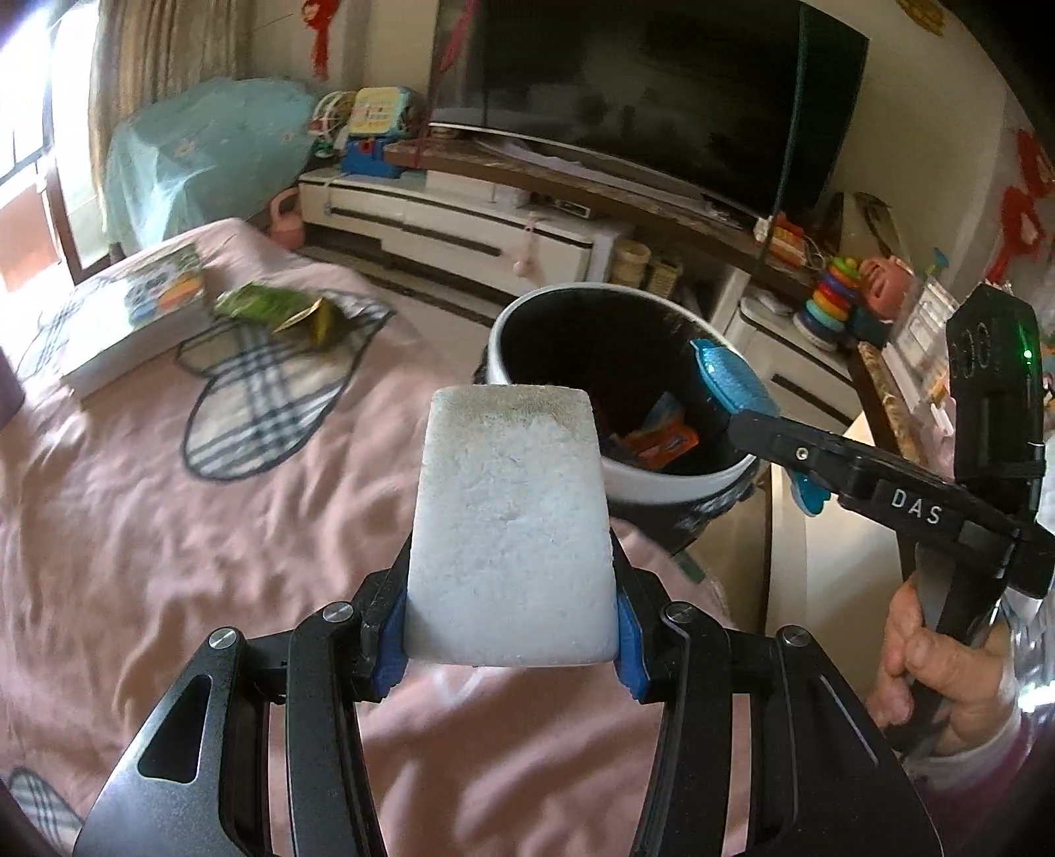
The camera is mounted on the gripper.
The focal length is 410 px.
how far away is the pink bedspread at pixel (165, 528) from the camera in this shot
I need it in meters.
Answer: That's 0.163 m.
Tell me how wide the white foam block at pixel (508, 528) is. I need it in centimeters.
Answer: roughly 4.8 cm
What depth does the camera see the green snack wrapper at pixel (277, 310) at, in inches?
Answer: The depth is 10.2 in.
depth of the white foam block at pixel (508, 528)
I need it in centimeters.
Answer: Roughly 9.4 cm.
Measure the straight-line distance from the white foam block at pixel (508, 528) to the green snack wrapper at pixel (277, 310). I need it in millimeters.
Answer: Straight line: 262 mm.
